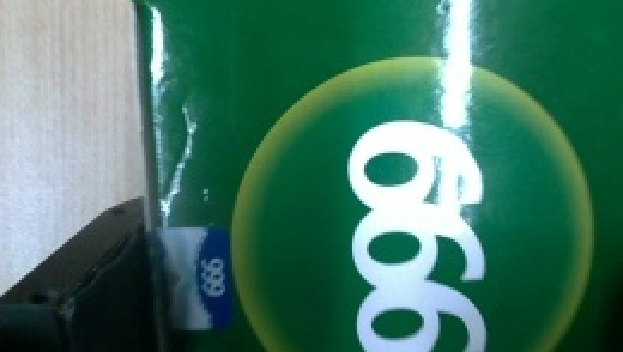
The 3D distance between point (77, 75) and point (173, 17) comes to 8.6cm.
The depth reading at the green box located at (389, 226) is 7.5cm.
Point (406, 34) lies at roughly 7.3cm from the camera.
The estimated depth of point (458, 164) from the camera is 7.4cm.
